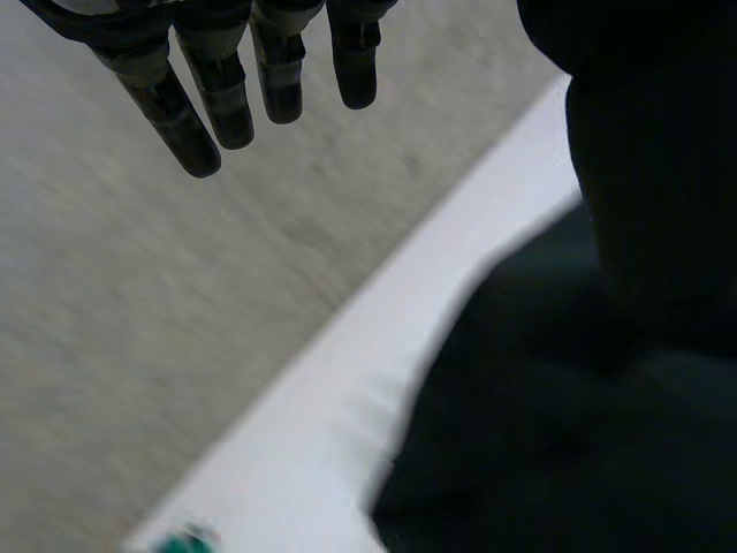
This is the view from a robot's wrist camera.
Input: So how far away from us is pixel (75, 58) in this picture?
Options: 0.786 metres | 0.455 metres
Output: 0.455 metres
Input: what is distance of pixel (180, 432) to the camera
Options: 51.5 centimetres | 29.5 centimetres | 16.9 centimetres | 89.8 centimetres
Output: 51.5 centimetres
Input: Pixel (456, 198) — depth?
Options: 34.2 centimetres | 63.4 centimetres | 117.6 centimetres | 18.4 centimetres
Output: 63.4 centimetres
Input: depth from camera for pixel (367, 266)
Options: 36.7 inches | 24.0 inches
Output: 24.0 inches
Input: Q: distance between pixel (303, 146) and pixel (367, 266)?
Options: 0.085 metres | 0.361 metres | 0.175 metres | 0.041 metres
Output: 0.175 metres
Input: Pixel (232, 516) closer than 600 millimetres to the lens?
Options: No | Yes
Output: Yes
